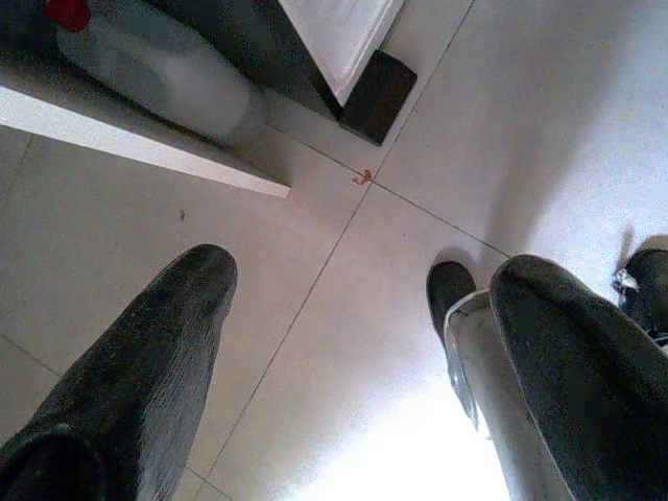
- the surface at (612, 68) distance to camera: 0.568 m
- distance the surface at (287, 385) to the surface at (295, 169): 0.336 m
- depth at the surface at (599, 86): 0.572 m
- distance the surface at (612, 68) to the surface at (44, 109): 0.651 m
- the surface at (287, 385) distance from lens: 0.665 m
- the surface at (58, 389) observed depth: 0.060 m
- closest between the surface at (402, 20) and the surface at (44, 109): the surface at (44, 109)
